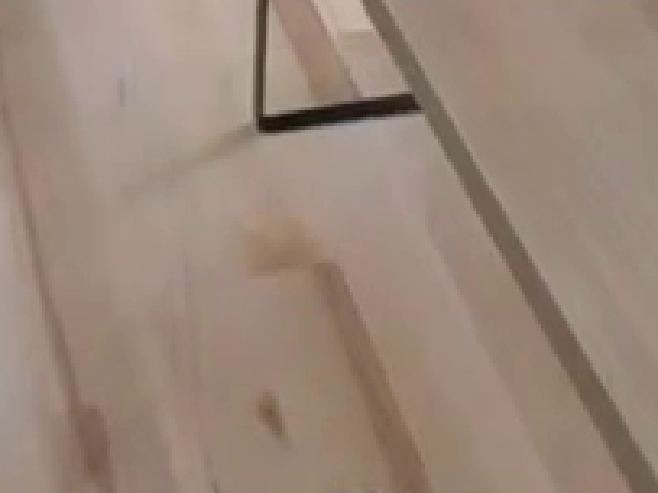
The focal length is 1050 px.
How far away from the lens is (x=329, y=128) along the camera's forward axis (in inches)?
19.79

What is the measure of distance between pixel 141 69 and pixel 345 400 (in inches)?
8.40

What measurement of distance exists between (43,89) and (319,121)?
0.13 metres

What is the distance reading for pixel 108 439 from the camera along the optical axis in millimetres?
377

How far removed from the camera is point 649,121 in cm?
29.4

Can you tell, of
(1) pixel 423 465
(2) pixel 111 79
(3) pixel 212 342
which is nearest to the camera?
(1) pixel 423 465

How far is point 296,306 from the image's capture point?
0.43m

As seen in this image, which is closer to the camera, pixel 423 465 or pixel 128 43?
pixel 423 465

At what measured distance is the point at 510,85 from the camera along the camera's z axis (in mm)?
300

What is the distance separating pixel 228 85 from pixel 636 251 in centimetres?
29.6

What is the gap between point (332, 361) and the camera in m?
0.41

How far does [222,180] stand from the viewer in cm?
47.3

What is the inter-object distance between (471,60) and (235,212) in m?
0.18

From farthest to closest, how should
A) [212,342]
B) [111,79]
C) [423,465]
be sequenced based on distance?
[111,79]
[212,342]
[423,465]

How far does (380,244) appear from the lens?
0.45 m

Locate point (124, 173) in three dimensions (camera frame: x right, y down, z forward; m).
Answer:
(-0.090, -0.031, 0.472)

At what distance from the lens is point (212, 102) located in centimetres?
50.9

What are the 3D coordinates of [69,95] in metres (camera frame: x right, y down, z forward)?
(-0.122, -0.070, 0.504)

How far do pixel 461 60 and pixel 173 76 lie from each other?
24.3 centimetres

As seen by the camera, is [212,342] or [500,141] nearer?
[500,141]

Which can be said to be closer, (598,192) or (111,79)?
(598,192)

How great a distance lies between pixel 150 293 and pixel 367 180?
0.12 metres

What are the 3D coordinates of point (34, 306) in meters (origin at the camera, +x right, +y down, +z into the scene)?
(-0.117, 0.024, 0.416)
